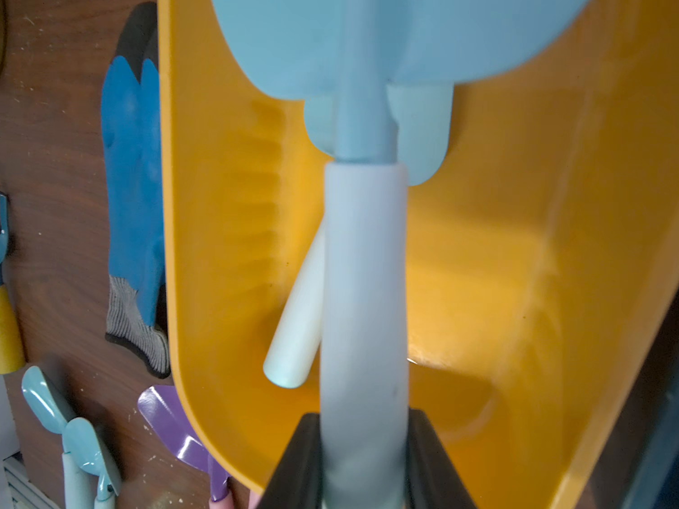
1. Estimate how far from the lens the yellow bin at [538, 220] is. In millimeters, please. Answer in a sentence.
The camera sees the yellow bin at [538, 220] at a depth of 130 millimeters.
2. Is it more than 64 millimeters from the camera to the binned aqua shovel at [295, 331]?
Yes
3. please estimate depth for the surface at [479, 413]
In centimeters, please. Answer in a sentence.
In this image, the depth of the surface at [479, 413] is roughly 15.2 centimeters.
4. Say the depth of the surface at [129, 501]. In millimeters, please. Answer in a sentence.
From the viewpoint of this photo, the surface at [129, 501] is 323 millimeters away.
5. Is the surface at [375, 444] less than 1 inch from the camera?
No
